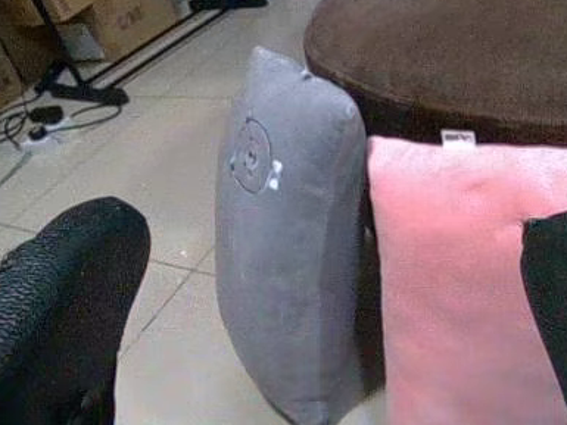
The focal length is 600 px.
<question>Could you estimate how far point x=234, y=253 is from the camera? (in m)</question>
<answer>Approx. 0.657 m</answer>
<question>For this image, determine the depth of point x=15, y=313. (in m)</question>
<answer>Approx. 0.065 m</answer>
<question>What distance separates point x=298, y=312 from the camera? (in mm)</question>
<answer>Approx. 636 mm</answer>
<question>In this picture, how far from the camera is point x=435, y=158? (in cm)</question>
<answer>Approx. 49.3 cm</answer>
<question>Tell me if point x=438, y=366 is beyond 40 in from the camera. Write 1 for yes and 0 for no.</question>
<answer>0</answer>
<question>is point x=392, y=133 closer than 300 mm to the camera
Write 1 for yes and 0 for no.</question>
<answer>0</answer>
